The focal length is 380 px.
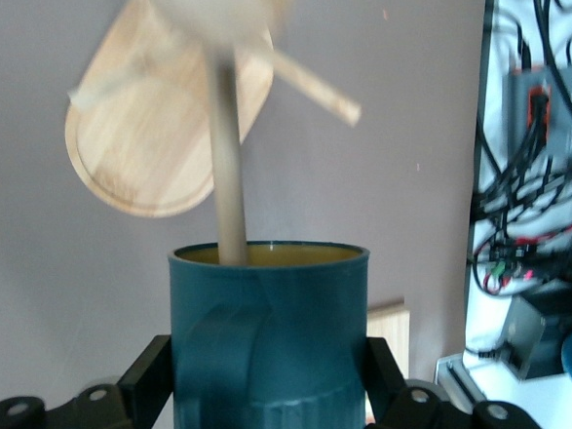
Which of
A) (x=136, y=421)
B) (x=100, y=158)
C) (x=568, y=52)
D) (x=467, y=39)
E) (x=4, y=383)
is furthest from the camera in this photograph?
(x=4, y=383)

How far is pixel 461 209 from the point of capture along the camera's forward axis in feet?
1.447

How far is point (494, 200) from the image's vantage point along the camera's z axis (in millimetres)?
423

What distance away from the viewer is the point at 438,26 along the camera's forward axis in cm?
35.1

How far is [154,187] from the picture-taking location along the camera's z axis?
0.357 metres

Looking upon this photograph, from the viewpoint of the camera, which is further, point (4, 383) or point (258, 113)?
point (4, 383)

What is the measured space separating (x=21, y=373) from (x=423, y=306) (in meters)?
0.490

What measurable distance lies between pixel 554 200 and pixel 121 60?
1.648 feet

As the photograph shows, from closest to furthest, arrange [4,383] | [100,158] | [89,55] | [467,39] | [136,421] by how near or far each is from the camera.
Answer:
[136,421], [89,55], [100,158], [467,39], [4,383]

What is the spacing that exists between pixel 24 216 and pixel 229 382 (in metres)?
0.342

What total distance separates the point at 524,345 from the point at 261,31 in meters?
0.611

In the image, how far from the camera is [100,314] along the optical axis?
0.414m

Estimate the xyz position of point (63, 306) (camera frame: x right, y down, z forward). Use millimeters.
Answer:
(-236, 98, 401)

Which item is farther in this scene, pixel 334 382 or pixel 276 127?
pixel 276 127

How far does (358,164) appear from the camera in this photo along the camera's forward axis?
395 millimetres

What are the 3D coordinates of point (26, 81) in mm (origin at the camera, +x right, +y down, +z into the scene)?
(-211, -108, 311)

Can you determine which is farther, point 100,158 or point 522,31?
point 522,31

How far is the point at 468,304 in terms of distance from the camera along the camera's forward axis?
0.519 metres

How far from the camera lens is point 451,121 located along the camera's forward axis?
393mm

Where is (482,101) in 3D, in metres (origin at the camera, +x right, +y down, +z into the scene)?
(0.210, -0.120, 0.397)

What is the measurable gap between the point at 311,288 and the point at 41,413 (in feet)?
0.269

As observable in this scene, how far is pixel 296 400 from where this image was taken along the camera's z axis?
0.114 meters

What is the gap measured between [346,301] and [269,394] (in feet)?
0.123
